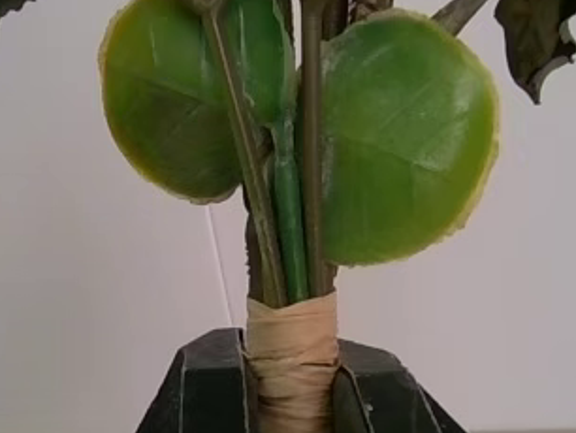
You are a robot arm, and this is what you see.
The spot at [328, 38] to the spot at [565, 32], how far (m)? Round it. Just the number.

0.04

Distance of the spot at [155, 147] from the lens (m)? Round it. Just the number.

0.09

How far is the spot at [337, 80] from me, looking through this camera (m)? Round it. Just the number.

0.09

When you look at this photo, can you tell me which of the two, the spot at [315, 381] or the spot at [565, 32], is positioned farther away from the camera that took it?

spot at [565, 32]

